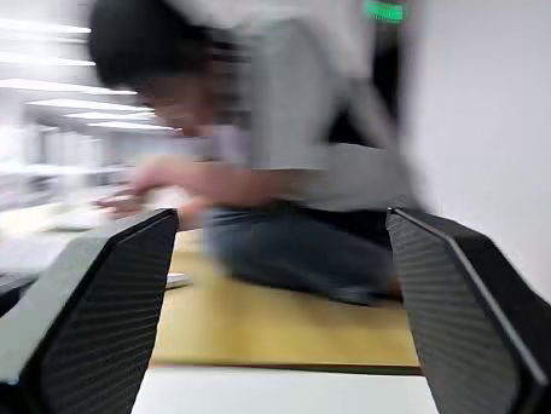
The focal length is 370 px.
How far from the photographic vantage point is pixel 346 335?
49.1 cm

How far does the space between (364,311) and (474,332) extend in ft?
1.777

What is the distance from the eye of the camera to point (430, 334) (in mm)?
81

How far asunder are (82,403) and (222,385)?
330 millimetres

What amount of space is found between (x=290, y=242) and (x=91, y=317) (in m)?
0.619

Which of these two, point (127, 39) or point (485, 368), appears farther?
point (127, 39)

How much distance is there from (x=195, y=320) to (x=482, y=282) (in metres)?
0.504

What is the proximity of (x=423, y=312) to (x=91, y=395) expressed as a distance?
7.0 centimetres

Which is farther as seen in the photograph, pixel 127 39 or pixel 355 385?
pixel 127 39

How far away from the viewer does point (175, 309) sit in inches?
21.82

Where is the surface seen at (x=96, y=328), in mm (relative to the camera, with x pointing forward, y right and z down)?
(70, -33, 22)

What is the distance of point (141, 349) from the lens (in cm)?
8.7

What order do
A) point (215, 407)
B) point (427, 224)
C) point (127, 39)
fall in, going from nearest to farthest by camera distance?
1. point (427, 224)
2. point (215, 407)
3. point (127, 39)

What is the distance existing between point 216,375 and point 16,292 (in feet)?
1.063

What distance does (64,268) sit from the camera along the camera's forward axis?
0.071 m

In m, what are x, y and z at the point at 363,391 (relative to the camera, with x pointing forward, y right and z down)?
(0.367, 0.087, 0.182)

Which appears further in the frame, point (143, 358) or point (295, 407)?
point (295, 407)

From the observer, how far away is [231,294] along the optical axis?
2.049 ft

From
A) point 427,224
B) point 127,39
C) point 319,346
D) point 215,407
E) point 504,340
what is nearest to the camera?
point 504,340

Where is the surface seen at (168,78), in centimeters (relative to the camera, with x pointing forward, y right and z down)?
(63.9, -18.5, -22.4)

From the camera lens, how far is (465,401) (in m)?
0.068

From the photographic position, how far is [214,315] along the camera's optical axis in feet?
1.773

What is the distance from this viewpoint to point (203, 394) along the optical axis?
0.352 metres
